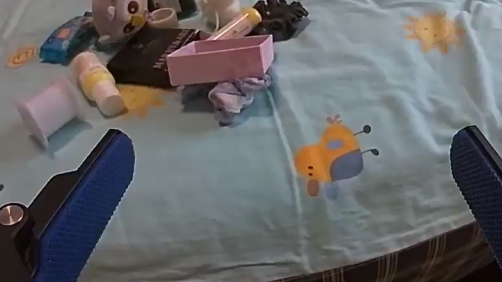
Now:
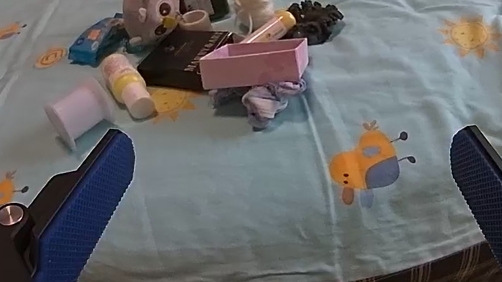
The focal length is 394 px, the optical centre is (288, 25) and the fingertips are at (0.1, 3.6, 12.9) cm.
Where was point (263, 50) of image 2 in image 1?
[228, 46]
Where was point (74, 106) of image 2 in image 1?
[46, 104]
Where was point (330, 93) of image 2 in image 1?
[294, 88]
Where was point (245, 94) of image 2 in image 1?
[211, 90]
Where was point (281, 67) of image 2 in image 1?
[246, 63]
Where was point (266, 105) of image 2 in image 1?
[232, 100]
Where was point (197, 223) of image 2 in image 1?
[166, 217]
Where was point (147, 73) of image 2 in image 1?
[116, 70]
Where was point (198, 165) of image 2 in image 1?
[167, 160]
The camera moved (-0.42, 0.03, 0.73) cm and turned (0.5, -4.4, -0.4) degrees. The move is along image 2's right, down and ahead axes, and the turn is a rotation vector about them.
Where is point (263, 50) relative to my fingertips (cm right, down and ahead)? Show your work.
In image 1: (228, 46)
Lens distortion: small
Without the rotation = (228, 46) rotated by (-0.5, 4.4, 0.4) degrees = (258, 49)
Parallax in x = 258 - 263 = -5 px, too small to triangulate
Depth: about 34.0 cm
Right of the camera = (x - centre x) * depth / focal length = (263 - 288) * 34.0 / 394 = -2.2 cm
Down from the camera = (y - centre y) * depth / focal length = (50 - 25) * 34.0 / 394 = 2.2 cm
Offset = (right, down, depth) - fingertips = (-2.2, 2.2, 34.0) - (0.1, 3.6, 12.9) = (-2.3, -1.4, 21.1) cm
Is that point where the fingertips would close? no
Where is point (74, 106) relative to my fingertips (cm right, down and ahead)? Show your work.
In image 1: (46, 104)
Lens distortion: too large to triangulate
Depth: about 27.0 cm
Right of the camera: about -16.6 cm
Down from the camera: about 6.3 cm
Offset = (right, down, depth) - fingertips = (-16.6, 6.3, 27.0) - (0.1, 3.6, 12.9) = (-16.7, 2.7, 14.1) cm
Is that point where the fingertips would close? no
